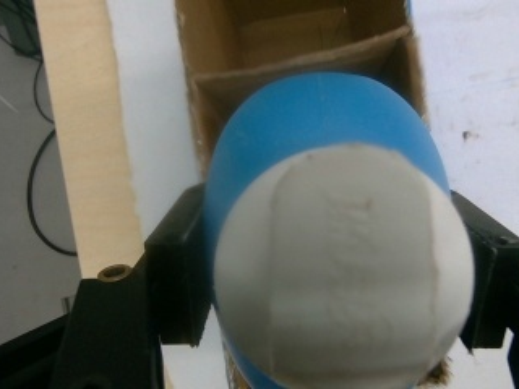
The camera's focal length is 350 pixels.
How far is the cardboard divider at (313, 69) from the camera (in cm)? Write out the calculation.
True size ≈ 9.8 cm
Opposite edges: (188, 89), (417, 54)
Size in pixels = sqrt((417 - 188)^2 + (89 - 54)^2) = 232 px
Distance = focal length * true size / size in pixels = 350 * 9.8 / 232 = 14.8 cm
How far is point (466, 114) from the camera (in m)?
0.300
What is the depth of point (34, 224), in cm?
110.4
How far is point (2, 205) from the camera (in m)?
1.115
